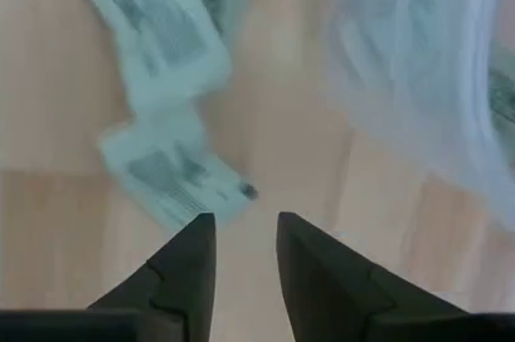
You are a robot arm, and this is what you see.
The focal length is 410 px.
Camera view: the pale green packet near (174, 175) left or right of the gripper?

Hmm, left.

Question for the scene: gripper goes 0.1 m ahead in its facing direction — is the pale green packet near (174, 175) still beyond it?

no

